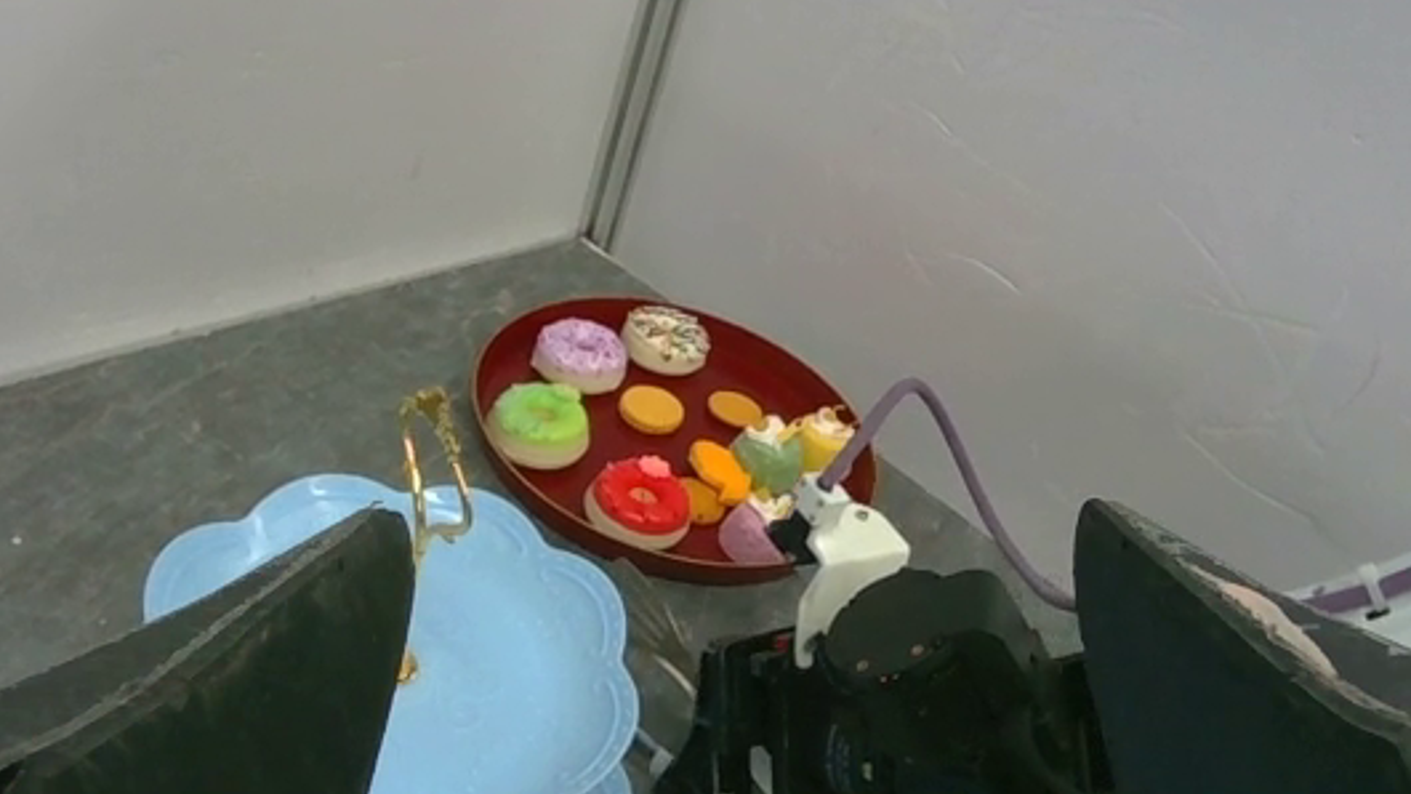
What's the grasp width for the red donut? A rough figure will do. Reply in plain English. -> My estimate is 7 cm.
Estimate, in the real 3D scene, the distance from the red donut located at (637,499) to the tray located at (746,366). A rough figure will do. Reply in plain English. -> Estimated: 23 cm.
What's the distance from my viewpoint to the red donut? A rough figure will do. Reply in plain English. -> The depth is 74 cm.
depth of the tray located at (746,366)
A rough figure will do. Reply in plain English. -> Somewhere near 94 cm.
